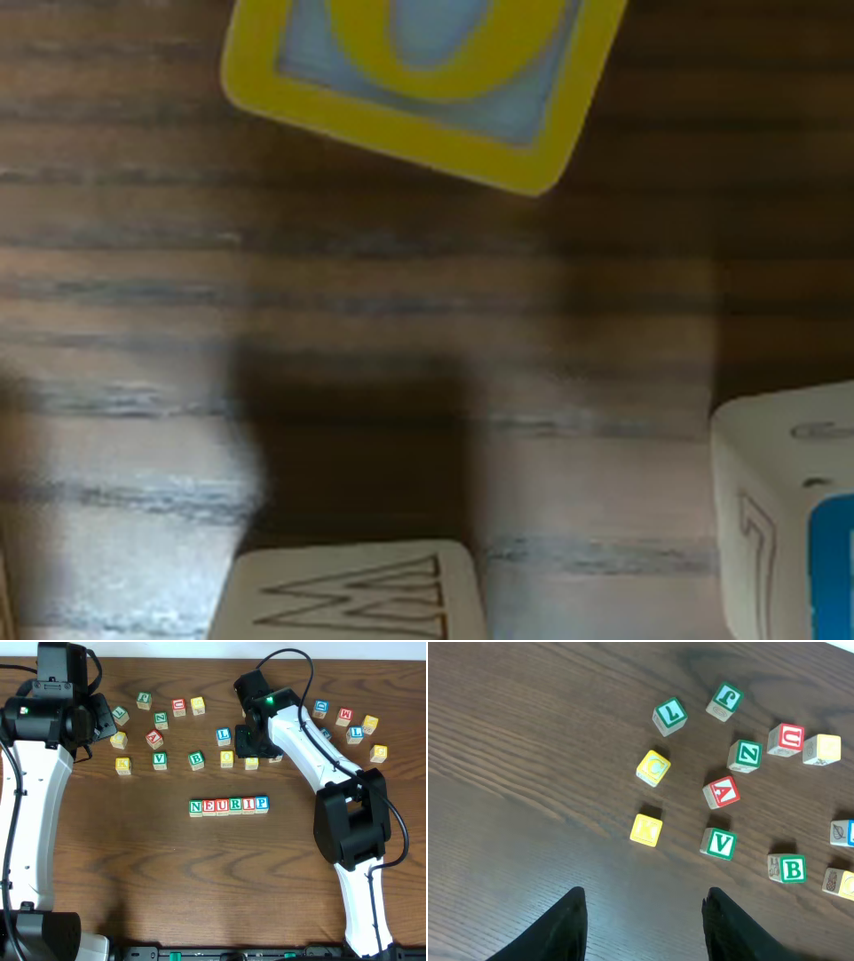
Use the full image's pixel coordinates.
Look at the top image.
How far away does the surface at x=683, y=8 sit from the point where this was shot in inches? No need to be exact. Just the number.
5

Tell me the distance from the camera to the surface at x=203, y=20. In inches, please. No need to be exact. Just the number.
5

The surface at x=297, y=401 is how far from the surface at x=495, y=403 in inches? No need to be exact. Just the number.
1

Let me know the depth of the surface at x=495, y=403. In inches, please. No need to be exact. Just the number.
5

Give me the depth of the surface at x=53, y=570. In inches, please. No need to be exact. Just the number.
5

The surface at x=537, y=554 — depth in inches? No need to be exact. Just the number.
5

